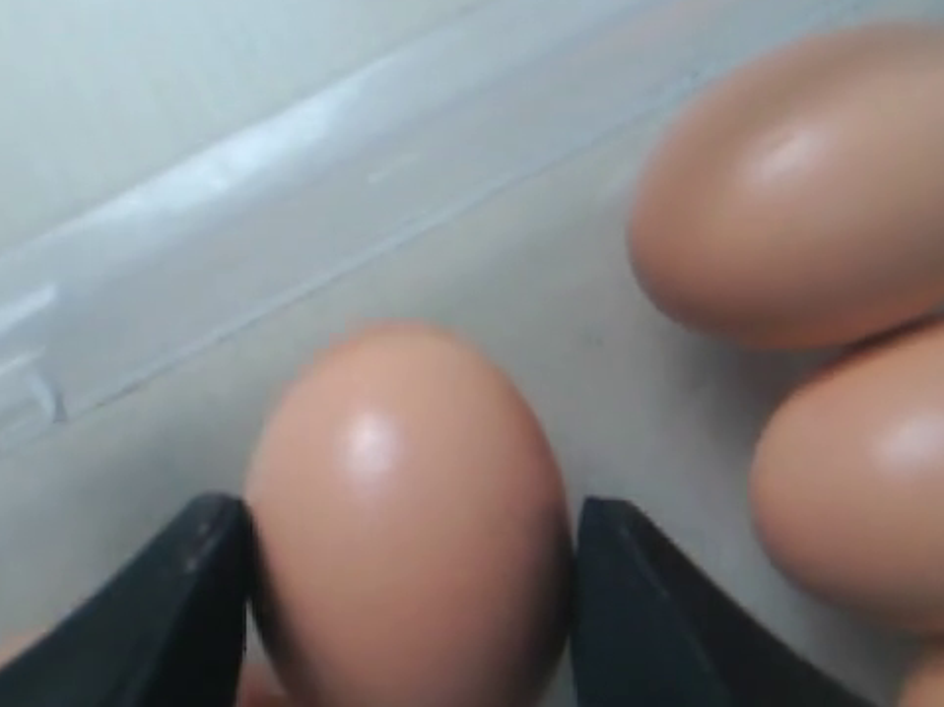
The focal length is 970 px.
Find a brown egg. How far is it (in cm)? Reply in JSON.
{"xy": [850, 180], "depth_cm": 12.3}
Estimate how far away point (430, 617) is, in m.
0.106
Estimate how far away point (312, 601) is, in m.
0.108
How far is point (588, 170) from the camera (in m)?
0.178
